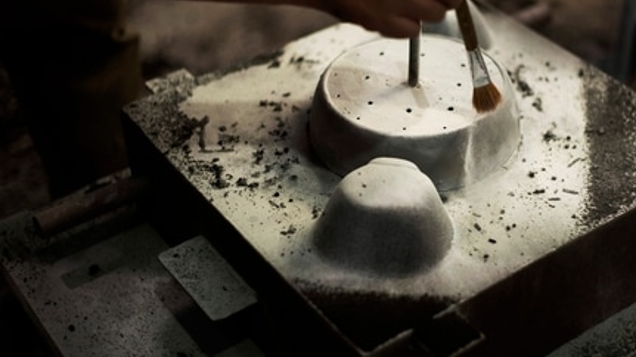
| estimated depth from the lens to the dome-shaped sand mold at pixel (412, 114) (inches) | 47 |
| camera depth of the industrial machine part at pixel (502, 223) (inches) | 46 |
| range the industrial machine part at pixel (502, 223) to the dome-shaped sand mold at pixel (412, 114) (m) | 0.11 |
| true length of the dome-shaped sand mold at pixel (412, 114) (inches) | 6 |
